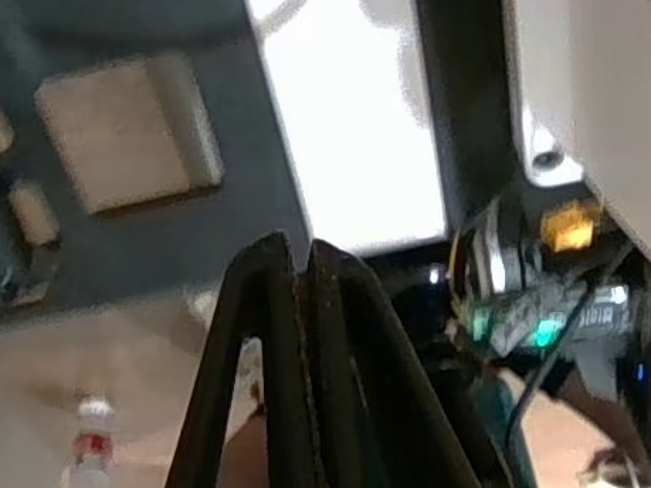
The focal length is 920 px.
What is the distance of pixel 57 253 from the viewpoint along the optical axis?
36.8 centimetres

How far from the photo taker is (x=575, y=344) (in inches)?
15.45

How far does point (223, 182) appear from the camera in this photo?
1.157 feet

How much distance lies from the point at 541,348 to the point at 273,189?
12.6 cm

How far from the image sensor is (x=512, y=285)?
14.64 inches

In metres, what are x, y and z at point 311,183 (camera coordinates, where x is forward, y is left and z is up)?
(0.350, 0.005, 0.022)

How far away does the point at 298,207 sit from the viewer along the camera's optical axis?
356 millimetres

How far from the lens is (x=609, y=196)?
311mm

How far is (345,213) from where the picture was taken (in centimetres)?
35.7

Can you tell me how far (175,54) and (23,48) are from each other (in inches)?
2.09

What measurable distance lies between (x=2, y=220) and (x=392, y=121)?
5.83 inches

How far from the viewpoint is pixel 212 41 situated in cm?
31.8

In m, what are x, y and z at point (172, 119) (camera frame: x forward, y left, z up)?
(0.346, 0.057, 0.046)

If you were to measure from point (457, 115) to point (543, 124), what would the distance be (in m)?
0.03

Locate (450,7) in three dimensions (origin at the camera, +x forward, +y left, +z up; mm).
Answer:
(313, -40, 76)

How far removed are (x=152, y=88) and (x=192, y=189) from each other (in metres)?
0.04

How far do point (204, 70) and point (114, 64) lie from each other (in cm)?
3.2

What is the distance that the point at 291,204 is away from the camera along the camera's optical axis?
355 mm
